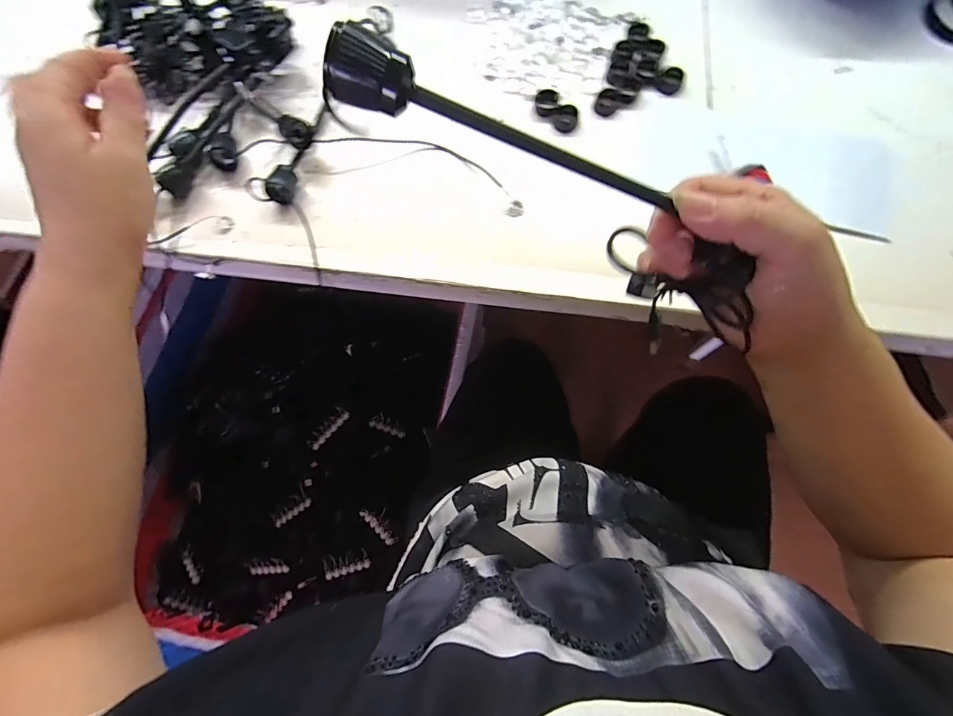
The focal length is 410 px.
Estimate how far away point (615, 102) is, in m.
0.425
